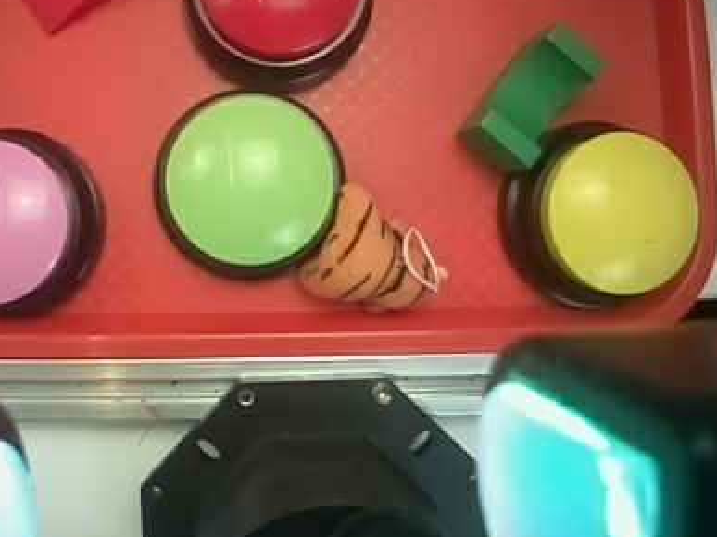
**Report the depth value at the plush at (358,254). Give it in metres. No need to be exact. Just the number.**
0.25

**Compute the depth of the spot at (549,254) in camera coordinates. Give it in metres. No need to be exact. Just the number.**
0.28

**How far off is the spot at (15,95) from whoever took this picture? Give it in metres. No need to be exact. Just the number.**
0.27

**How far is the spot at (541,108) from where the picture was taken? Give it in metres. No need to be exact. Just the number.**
0.29

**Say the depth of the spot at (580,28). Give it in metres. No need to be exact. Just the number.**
0.31

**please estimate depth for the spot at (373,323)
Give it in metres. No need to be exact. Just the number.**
0.29

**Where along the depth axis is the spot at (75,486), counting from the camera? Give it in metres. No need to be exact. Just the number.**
0.28

